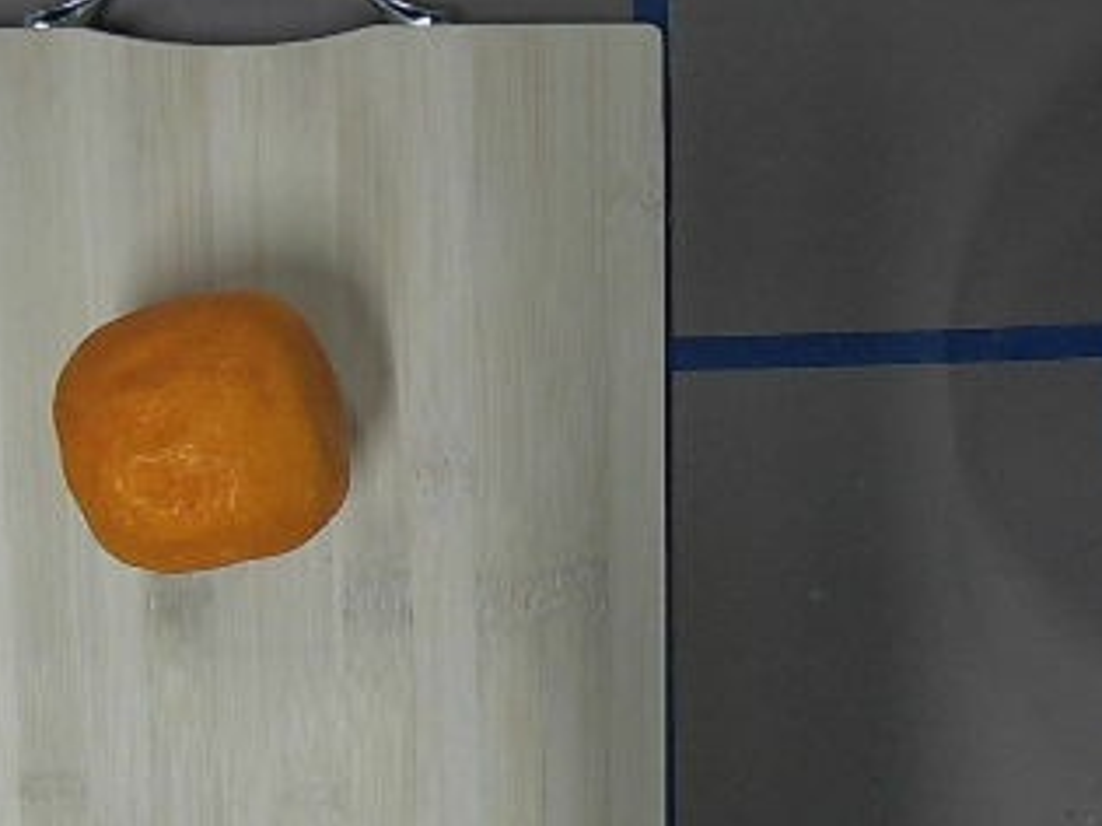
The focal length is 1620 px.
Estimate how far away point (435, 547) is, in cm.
46.6
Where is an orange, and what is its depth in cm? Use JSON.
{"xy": [204, 435], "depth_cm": 40.5}
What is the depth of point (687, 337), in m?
0.468
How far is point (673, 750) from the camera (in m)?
0.485
